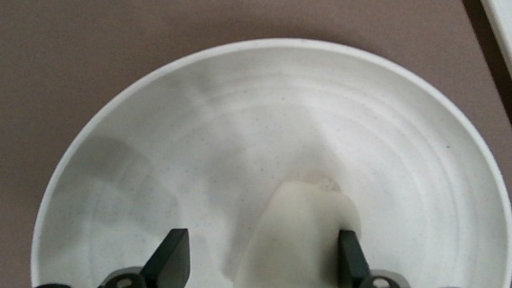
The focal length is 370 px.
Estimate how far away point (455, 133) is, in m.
0.148
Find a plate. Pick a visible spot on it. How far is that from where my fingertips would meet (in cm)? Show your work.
Where the fingertips would meet: at (261, 261), depth ≈ 16.4 cm
Plate: at (193, 148), depth ≈ 15.6 cm
Ahead = object depth - fingertip depth = 15.6 - 16.4 = -0.8 cm
Right of the fingertips ≈ -2.8 cm
Down from the fingertips ≈ -5.1 cm
Total distance = sqrt(ahead^2 + right^2 + down^2) = sqrt((-0.8)^2 + (-2.8)^2 + (-5.1)^2) = 5.9 cm
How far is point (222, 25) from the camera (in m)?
0.152
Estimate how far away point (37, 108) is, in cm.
15.4
